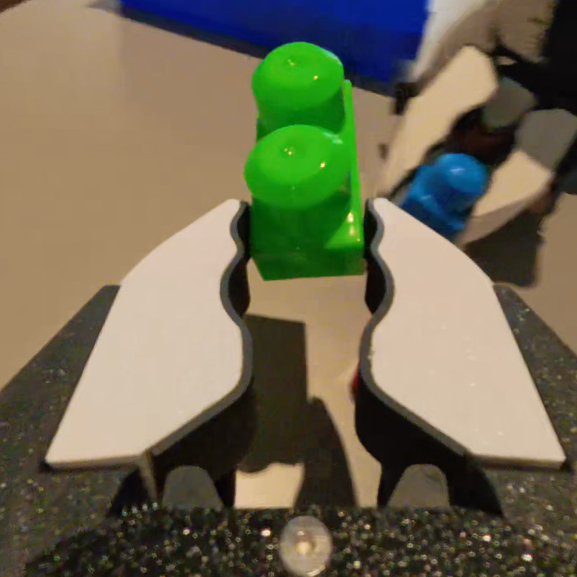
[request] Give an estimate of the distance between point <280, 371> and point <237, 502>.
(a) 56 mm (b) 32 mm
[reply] (a) 56 mm
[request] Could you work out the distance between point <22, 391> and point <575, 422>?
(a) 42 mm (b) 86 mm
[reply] (b) 86 mm
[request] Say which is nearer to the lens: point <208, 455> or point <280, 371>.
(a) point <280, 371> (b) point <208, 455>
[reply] (b) point <208, 455>
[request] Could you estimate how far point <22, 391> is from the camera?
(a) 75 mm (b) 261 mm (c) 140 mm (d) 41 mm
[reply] (a) 75 mm
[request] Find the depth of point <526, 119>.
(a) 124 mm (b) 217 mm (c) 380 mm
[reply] (b) 217 mm
